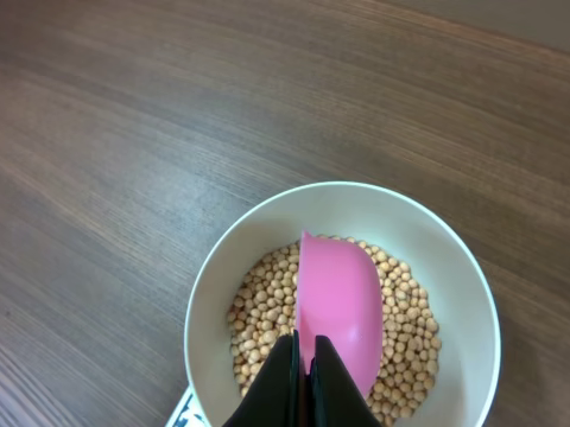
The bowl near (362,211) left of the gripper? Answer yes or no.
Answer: no
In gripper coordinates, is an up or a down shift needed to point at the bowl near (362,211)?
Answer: down
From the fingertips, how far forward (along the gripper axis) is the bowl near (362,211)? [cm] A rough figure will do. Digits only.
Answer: 16
